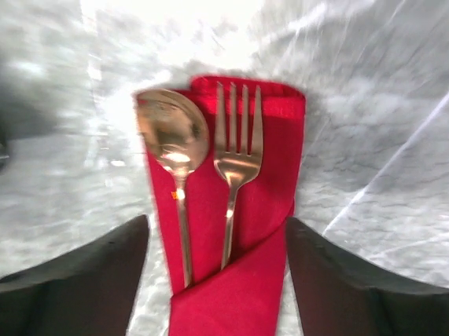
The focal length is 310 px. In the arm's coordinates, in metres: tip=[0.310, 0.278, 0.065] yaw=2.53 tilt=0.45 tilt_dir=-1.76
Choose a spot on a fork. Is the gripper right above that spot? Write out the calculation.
Fork: pixel (238, 168)
Spot straight below the gripper: (228, 192)
Error right in the picture ≈ 0.006 m
Error up in the picture ≈ 0.016 m
Picture right, in the arm's axes = (cos(yaw), sin(yaw)) = (cos(2.53), sin(2.53)) = (-0.819, 0.574)
Picture up, in the arm's axes = (-sin(yaw), cos(yaw)) = (-0.574, -0.819)
Move = error right × picture right + error up × picture up = 0.006 × (-0.819, 0.574) + 0.016 × (-0.574, -0.819) = (-0.014, -0.010) m
New position = tip + move = (0.310, 0.278) + (-0.014, -0.010) = (0.296, 0.268) m
Distance to move = √((-0.014)² + (-0.010)²) = 0.017 m
Lined up (within 0.02 m)? 0.017 < 0.02, so yes
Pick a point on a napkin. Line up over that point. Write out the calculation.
Napkin: pixel (224, 315)
Spot straight below the gripper: (228, 192)
Error right in the picture ≈ -0.003 m
Error up in the picture ≈ -0.101 m
Picture right, in the arm's axes = (cos(yaw), sin(yaw)) = (cos(2.53), sin(2.53)) = (-0.819, 0.574)
Picture up, in the arm's axes = (-sin(yaw), cos(yaw)) = (-0.574, -0.819)
Move = error right × picture right + error up × picture up = -0.003 × (-0.819, 0.574) + (-0.101) × (-0.574, -0.819) = (0.060, 0.081) m
New position = tip + move = (0.310, 0.278) + (0.060, 0.081) = (0.370, 0.359) m
Distance to move = √(0.060² + 0.081²) = 0.101 m
Lined up before moving (within 0.02 m)? 0.101 ≥ 0.02, so no
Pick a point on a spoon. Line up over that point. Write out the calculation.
Spoon: pixel (171, 123)
Spot straight below the gripper: (228, 192)
Error right in the picture ≈ -0.027 m
Error up in the picture ≈ 0.042 m
Picture right, in the arm's axes = (cos(yaw), sin(yaw)) = (cos(2.53), sin(2.53)) = (-0.819, 0.574)
Picture up, in the arm's axes = (-sin(yaw), cos(yaw)) = (-0.574, -0.819)
Move = error right × picture right + error up × picture up = -0.027 × (-0.819, 0.574) + 0.042 × (-0.574, -0.819) = (-0.002, -0.050) m
New position = tip + move = (0.310, 0.278) + (-0.002, -0.050) = (0.308, 0.228) m
Distance to move = √((-0.002)² + (-0.050)²) = 0.050 m
Lined up before moving (within 0.02 m)? 0.050 ≥ 0.02, so no
